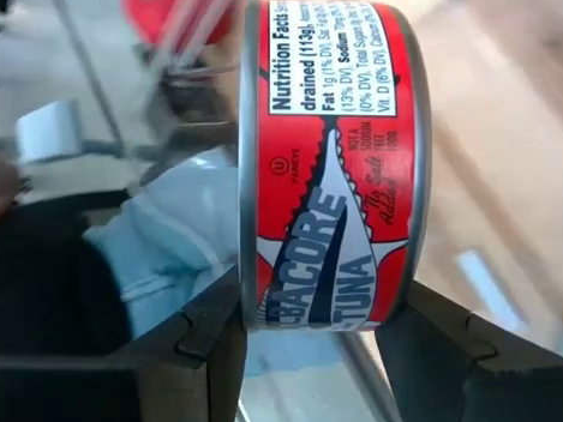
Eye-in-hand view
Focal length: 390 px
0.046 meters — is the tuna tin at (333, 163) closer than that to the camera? no
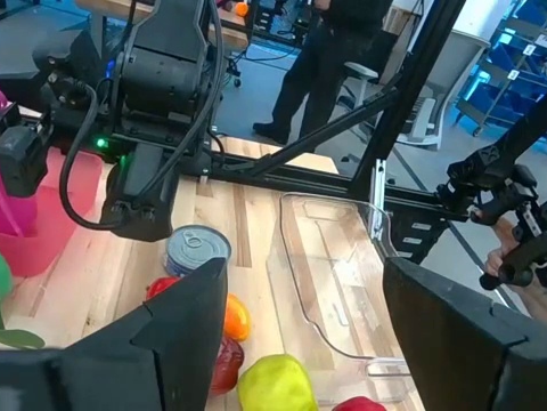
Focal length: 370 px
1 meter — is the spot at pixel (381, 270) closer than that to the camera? yes
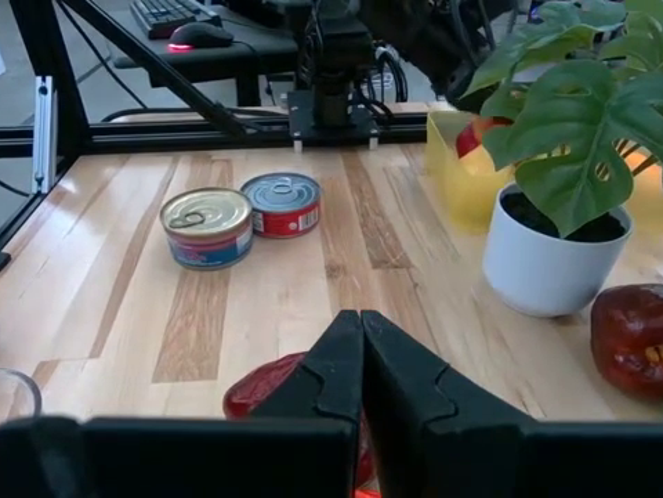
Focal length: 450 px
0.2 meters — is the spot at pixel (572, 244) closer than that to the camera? no
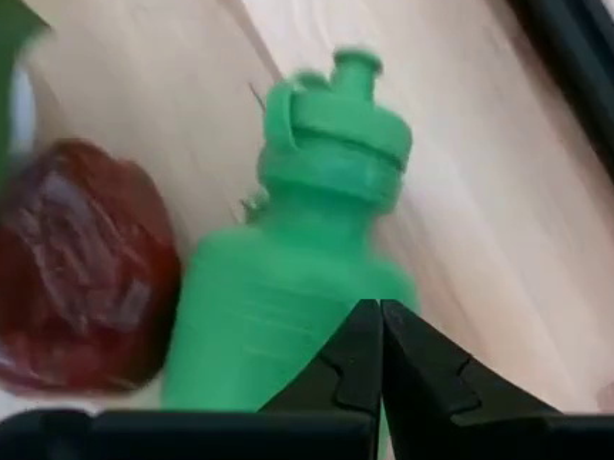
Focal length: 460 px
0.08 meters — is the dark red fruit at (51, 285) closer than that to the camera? no
